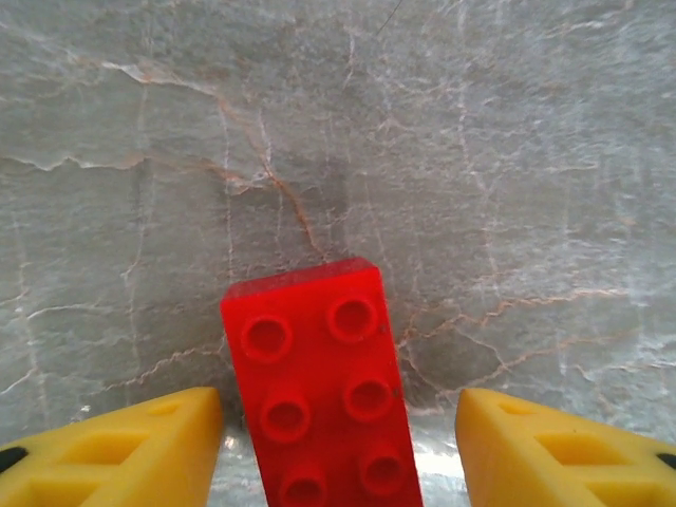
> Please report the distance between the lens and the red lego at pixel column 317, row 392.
Roughly 8.1 cm
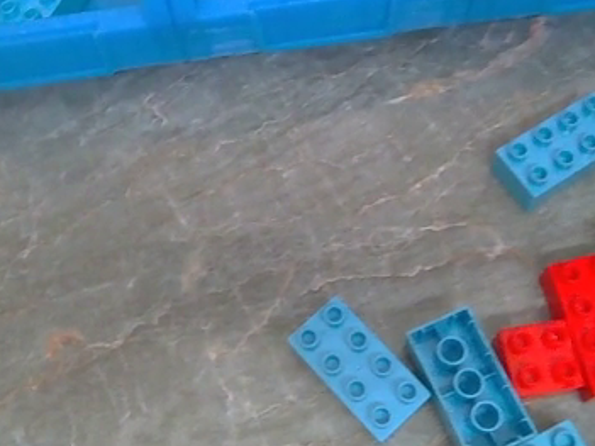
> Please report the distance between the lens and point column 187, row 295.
Roughly 34.1 cm
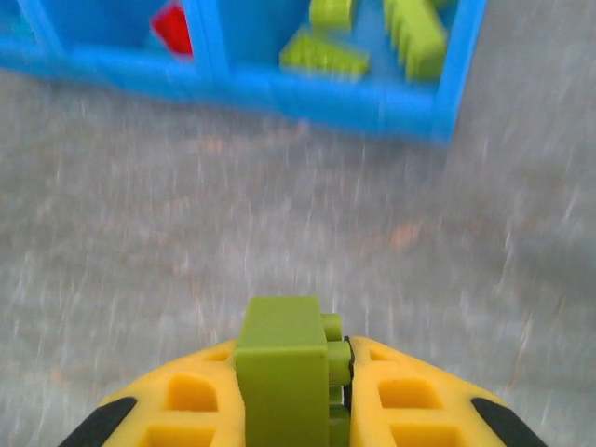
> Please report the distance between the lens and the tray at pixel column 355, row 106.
Roughly 21.6 cm
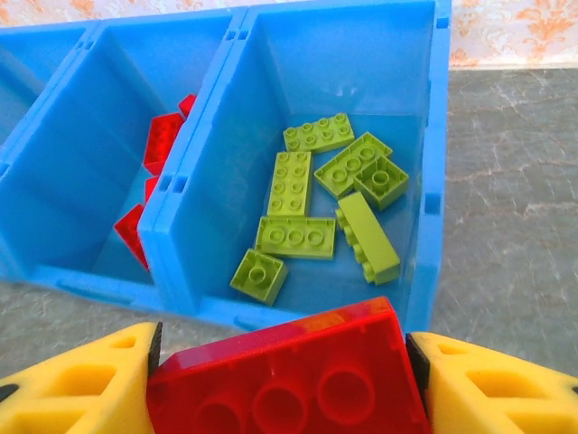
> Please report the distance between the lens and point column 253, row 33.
Roughly 27.3 cm
